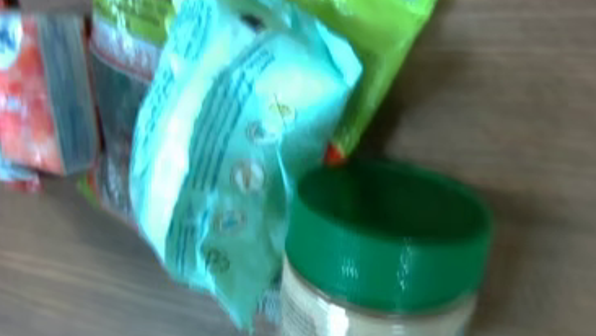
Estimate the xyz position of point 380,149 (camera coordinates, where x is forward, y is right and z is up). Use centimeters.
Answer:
(20.5, 3.3, 0.7)

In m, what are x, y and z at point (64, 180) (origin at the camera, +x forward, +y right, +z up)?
(0.310, -0.129, -0.007)

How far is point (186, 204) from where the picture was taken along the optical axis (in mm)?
190

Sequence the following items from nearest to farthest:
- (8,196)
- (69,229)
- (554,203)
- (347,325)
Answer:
(347,325) < (554,203) < (69,229) < (8,196)

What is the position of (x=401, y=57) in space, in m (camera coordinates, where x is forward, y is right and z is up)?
(0.183, 0.036, 0.038)

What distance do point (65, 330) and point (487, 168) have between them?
0.974ft

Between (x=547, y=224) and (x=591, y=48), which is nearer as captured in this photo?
(x=591, y=48)

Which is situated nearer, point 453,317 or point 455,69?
point 453,317

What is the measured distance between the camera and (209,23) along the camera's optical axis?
0.179 m

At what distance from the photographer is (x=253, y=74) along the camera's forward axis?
0.165m

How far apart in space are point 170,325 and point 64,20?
166mm

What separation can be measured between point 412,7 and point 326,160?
63 millimetres

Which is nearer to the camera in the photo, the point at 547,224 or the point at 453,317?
the point at 453,317

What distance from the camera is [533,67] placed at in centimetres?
16.9

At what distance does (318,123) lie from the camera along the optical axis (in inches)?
6.91

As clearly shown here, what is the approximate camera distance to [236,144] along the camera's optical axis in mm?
188

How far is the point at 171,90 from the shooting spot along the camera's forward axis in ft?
0.631

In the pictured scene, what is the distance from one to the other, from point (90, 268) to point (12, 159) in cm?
7.8

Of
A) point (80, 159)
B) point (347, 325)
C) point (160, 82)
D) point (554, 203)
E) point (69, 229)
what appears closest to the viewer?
point (347, 325)

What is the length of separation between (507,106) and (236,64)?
0.092 metres

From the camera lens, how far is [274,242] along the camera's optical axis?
0.671 feet

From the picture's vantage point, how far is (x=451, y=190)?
0.190 meters

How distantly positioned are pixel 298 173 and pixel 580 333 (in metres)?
0.121
